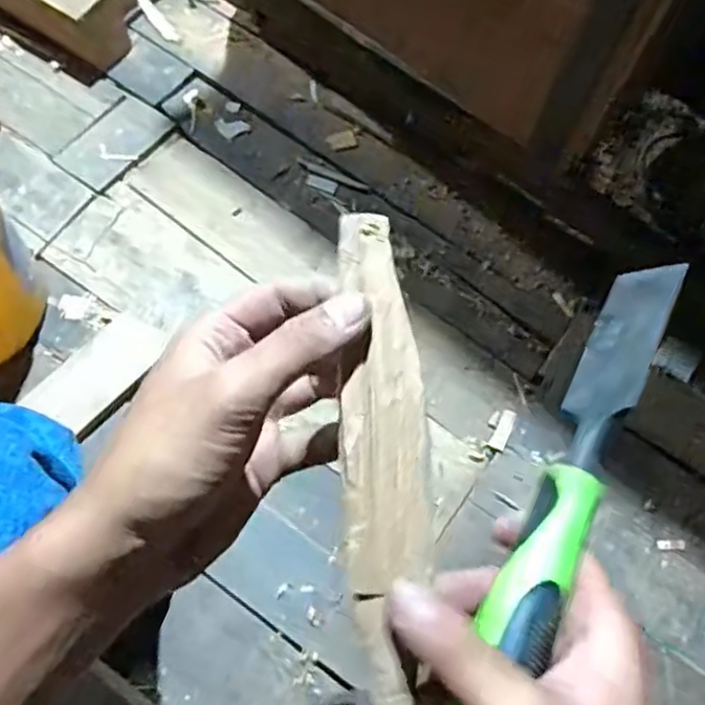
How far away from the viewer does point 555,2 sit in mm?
929

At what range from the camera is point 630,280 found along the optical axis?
378 mm

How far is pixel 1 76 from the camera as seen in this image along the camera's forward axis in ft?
3.55

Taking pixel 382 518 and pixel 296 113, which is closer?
pixel 382 518

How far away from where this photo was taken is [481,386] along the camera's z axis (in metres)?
0.95

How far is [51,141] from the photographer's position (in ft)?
3.41

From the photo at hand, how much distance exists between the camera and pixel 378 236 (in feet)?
0.93

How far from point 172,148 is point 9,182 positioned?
0.23 meters

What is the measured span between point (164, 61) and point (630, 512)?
37.01 inches

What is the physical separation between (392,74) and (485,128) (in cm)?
16.9

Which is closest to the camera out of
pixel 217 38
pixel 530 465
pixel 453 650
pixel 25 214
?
pixel 453 650

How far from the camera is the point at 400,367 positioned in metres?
0.28

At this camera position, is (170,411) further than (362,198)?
No

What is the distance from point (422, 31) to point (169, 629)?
864 millimetres

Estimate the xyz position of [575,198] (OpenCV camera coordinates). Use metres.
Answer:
(0.321, -0.222, 1.003)

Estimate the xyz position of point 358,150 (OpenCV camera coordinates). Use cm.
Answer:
(1.0, -30.5, 105.0)

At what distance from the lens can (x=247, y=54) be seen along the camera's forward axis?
43.02 inches

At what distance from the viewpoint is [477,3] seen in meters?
0.97

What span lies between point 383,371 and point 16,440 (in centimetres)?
22.2

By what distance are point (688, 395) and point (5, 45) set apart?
3.737 ft

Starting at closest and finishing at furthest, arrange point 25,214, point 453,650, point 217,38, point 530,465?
point 453,650 < point 530,465 < point 25,214 < point 217,38

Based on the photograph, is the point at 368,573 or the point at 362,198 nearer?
the point at 368,573

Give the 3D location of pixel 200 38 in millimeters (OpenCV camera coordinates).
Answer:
(-240, -498, 1101)
